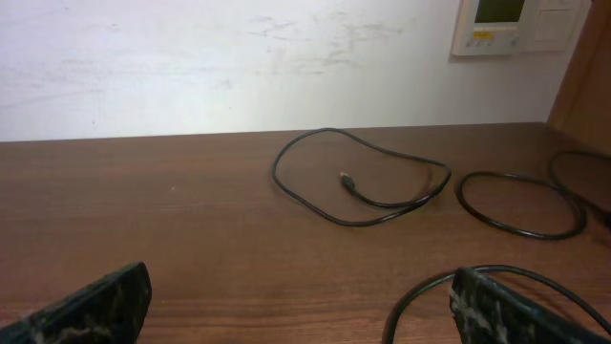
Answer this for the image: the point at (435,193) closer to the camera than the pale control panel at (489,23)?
yes

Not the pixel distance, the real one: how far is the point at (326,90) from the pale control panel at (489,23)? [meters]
0.305 m

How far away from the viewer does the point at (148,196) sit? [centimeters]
43.6 cm

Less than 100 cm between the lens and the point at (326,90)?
yes

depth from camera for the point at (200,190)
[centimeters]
44.9 cm

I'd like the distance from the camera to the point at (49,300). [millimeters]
289 mm

